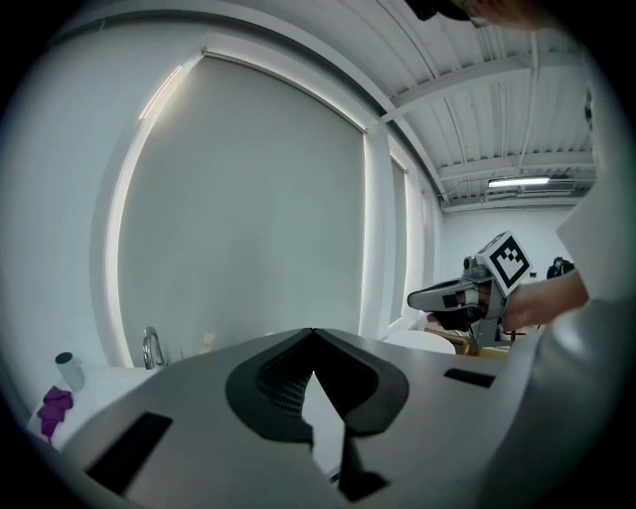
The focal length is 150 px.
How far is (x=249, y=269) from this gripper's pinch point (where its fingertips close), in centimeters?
62.8

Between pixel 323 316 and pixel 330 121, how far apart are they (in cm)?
141.8

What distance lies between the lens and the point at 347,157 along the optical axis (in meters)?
1.033

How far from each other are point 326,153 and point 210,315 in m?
1.145

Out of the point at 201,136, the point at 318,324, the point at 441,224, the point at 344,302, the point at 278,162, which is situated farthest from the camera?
the point at 441,224

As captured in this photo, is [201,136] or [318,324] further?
[318,324]

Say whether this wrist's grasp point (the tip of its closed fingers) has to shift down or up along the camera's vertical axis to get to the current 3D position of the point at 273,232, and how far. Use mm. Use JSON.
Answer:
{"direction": "up", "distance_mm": 166}

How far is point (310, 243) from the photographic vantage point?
2.807ft

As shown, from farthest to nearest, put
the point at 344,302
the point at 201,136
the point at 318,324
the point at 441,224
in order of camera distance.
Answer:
the point at 441,224
the point at 344,302
the point at 318,324
the point at 201,136

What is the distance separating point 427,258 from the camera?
6.751 feet

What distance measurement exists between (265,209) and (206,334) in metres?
0.640

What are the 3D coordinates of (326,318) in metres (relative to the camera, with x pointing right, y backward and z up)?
(0.062, -0.953, -0.425)

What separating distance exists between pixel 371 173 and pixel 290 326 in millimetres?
1306

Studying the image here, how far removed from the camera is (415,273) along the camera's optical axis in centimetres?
170.0

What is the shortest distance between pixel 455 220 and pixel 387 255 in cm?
306.9

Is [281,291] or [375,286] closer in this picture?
[281,291]

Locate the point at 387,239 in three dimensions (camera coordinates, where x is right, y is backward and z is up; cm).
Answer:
(55.2, -111.8, 12.5)

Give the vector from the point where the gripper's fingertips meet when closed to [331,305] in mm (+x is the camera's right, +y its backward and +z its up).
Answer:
(88, -867, -289)

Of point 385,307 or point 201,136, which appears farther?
point 385,307

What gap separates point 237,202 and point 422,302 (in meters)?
0.726

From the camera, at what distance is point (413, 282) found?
5.621 ft

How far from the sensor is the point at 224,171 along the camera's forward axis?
21.74 inches

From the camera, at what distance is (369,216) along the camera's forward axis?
1176mm

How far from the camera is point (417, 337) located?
106.4cm

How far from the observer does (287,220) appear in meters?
0.762

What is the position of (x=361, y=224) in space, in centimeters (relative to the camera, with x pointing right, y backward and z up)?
(34.8, -114.3, 24.3)

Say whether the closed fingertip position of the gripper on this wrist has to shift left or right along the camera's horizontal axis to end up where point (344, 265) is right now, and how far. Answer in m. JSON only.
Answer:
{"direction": "right", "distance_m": 0.183}
